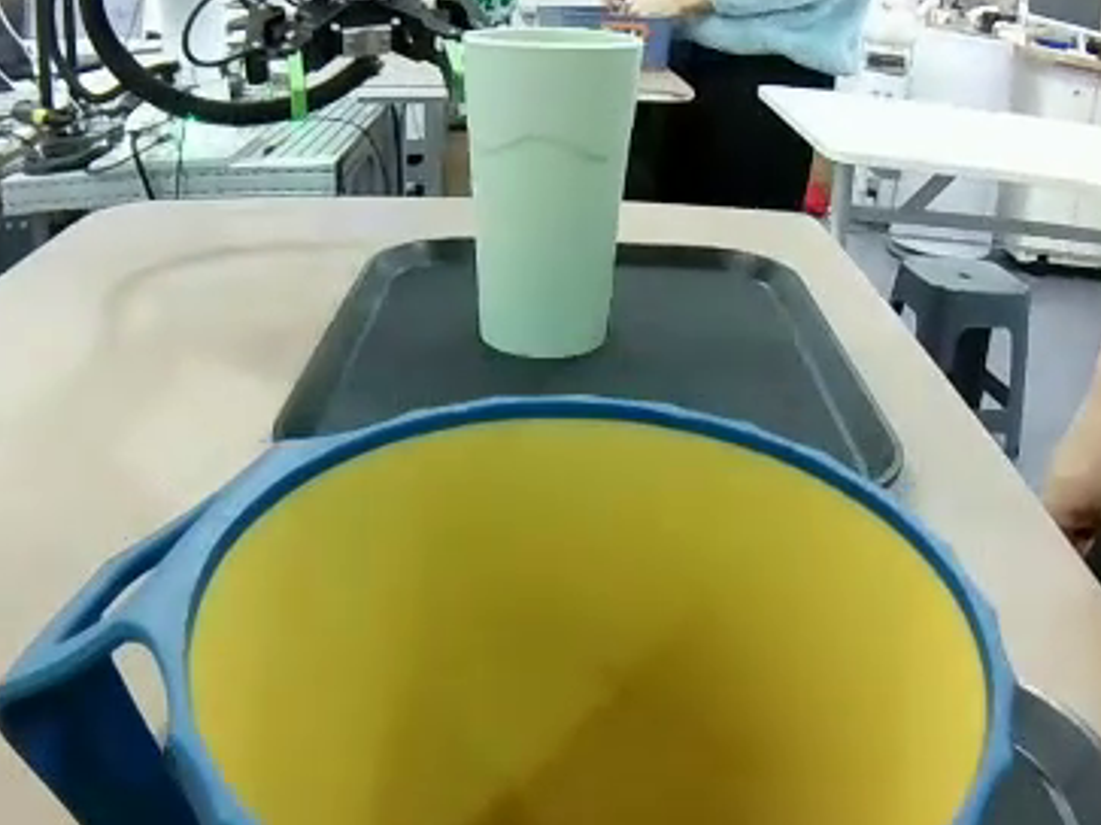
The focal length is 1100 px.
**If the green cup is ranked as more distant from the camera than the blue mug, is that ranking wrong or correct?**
correct

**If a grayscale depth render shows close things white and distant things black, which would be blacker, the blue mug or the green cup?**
the green cup

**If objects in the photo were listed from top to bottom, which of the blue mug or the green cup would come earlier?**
the green cup

